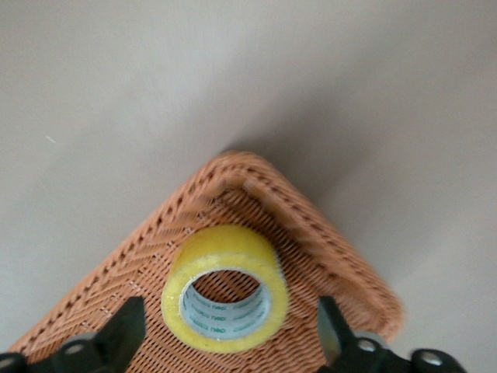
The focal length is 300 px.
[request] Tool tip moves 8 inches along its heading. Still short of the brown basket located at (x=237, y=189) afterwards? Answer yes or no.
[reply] No.
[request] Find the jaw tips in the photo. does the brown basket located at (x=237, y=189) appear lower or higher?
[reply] In the photo, the brown basket located at (x=237, y=189) appears higher than the jaw tips.
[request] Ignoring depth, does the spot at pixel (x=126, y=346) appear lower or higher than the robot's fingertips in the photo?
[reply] In the photo, the spot at pixel (x=126, y=346) appears lower than the robot's fingertips.
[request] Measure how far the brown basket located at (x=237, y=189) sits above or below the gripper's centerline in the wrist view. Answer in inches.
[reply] That's 2.1 inches up, gripper frame.
